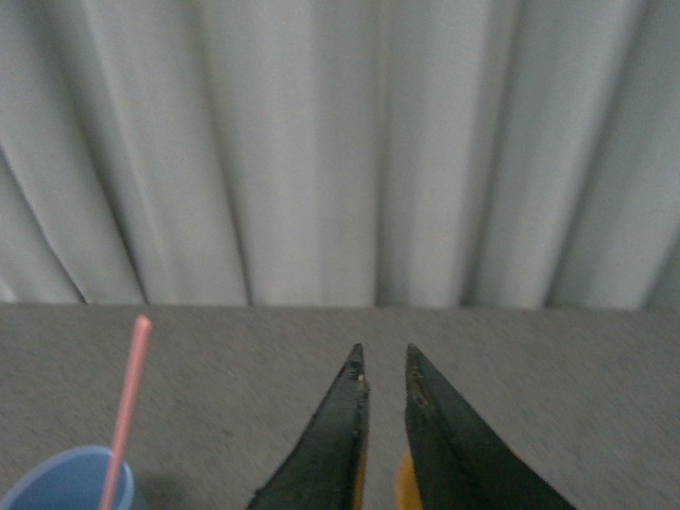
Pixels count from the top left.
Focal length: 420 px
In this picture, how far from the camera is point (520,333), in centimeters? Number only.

50.9

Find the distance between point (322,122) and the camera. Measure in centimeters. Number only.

42.2

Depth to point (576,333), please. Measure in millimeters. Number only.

508

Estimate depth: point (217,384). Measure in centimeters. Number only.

45.5

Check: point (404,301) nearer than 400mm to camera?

No

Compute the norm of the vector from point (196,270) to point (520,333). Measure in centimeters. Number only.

41.1

